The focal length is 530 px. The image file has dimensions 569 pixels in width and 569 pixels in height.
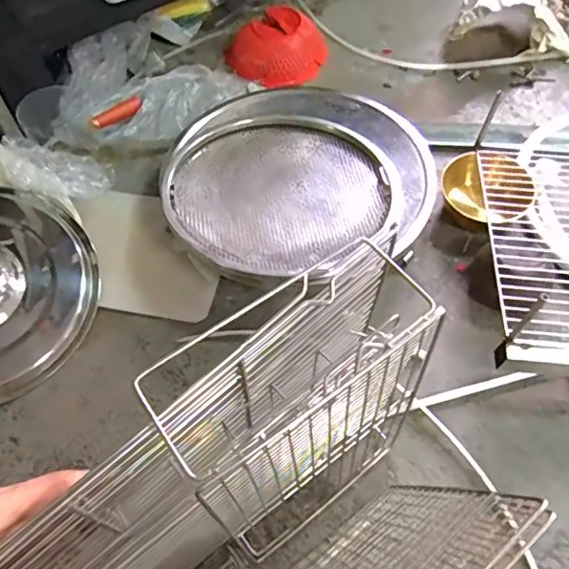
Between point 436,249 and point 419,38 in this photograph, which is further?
point 419,38

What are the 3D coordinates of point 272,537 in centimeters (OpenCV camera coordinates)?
(-1.2, 26.1, 55.1)

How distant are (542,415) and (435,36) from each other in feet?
2.451

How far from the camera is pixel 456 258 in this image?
2.418 feet

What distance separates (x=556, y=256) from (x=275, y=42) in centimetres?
60.0

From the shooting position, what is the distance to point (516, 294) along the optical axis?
0.630 meters

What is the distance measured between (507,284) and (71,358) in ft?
1.768

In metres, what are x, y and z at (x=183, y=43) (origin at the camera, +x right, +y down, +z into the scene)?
(-0.192, -0.459, 1.015)

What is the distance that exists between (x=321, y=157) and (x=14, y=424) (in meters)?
0.547

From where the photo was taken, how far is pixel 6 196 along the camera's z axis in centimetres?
75.2

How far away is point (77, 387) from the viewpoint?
641 mm

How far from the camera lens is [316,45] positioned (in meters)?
1.002

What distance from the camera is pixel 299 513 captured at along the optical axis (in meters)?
0.561

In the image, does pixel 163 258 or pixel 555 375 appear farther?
pixel 163 258

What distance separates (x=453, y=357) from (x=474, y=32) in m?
0.718

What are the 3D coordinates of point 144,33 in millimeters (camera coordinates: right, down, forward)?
(-257, -461, 981)

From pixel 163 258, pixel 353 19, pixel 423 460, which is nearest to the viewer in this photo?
pixel 423 460

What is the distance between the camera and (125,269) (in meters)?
0.739

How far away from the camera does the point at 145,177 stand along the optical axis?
0.845m

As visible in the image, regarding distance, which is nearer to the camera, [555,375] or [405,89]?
[555,375]

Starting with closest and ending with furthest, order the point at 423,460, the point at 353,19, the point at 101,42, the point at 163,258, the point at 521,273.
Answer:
the point at 423,460, the point at 521,273, the point at 163,258, the point at 101,42, the point at 353,19

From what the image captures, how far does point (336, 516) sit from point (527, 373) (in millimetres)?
285

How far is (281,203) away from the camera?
0.754 metres
